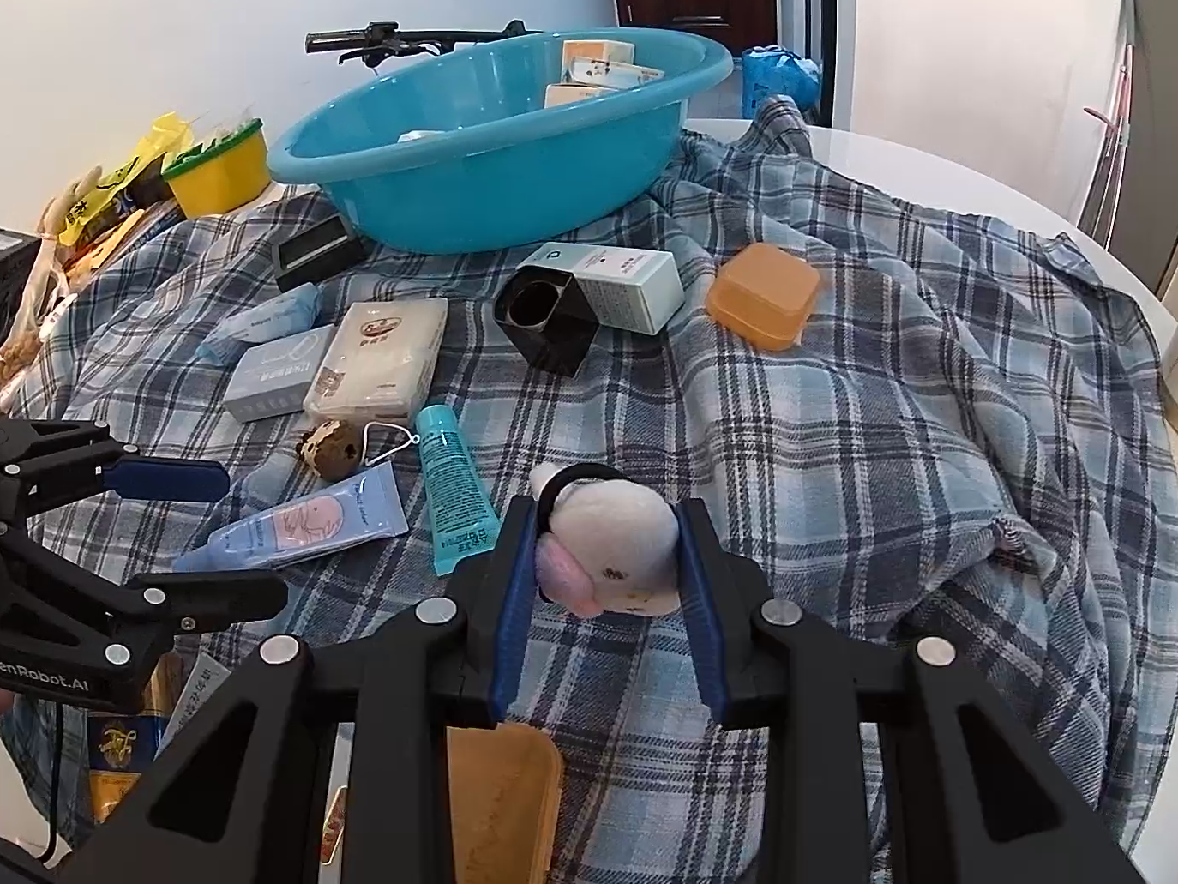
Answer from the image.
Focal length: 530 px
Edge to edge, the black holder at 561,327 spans 45 mm.
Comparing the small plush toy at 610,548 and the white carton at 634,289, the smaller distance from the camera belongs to the small plush toy.
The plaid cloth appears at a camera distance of 150 mm.
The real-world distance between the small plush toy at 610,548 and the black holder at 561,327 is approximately 128 mm.
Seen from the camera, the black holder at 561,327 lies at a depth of 214 mm.
